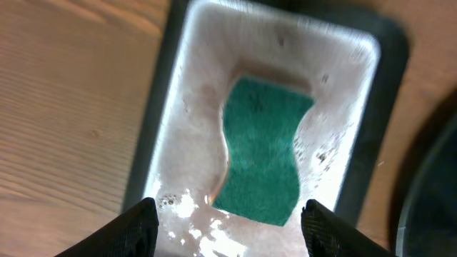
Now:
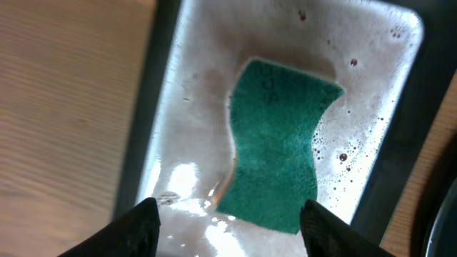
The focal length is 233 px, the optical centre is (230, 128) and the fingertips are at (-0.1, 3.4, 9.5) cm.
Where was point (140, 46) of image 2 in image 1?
[147, 68]
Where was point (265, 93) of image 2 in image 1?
[251, 104]
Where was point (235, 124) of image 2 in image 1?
[228, 131]
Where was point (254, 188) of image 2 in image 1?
[245, 185]
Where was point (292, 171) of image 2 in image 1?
[277, 170]
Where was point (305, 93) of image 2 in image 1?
[285, 103]
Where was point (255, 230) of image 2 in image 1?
[247, 227]
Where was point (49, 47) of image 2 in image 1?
[69, 70]
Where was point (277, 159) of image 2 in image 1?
[264, 159]
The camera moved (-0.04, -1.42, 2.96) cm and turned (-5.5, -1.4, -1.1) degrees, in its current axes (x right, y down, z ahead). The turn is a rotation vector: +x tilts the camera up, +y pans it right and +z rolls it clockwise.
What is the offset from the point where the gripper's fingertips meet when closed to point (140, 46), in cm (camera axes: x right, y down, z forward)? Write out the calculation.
Same point in image 1: (147, 68)
Lens distortion: small
Corrected for the turn = (147, 68) rotated by (5.5, 1.4, 1.1) degrees = (152, 43)
Disparity in x = 152 − 140 = 12 px
Pixels from centre = 152 − 230 = -78 px
Depth = (focal length × move right − pixels from centre × move ahead) / disparity = (233 × (-0.04) − (-78) × 2.96) / 12 = (-9.32 − (-230.88)) / 12 = 221.56 / 12 = 18.5 cm
Right of the camera ≈ -7.3 cm
Down from the camera ≈ -6.6 cm
From the fingertips = (right, down, depth) − fingertips = (-7.3, -6.6, 18.5) − (-0.1, 3.4, 9.5) = (-7.2, -10.0, 9.0) cm
Between the fingers? no
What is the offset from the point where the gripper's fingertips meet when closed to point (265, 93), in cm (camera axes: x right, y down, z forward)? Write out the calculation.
Same point in image 1: (251, 104)
Lens distortion: small
Corrected for the turn = (251, 104) rotated by (5.5, 1.4, 1.1) degrees = (258, 81)
Disparity in y = 81 − 93 = -12 px
Pixels from centre = 81 − 128 = -47 px
Depth = (focal length × move down − pixels from centre × move ahead) / disparity = (233 × (-1.42) − (-47) × 2.96) / (-12) = (-330.86 − (-139.12)) / (-12) = -191.74 / (-12) = 16.0 cm
Right of the camera = (x − centre x) × depth / focal length = (265 − 230) × 16.0 / 233 = 2.4 cm
Down from the camera = (y − centre y) × depth / focal length = (93 − 128) × 16.0 / 233 = -2.4 cm
From the fingertips = (right, down, depth) − fingertips = (2.4, -2.4, 16.0) − (-0.1, 3.4, 9.5) = (2.5, -5.8, 6.5) cm
Between the fingers? no
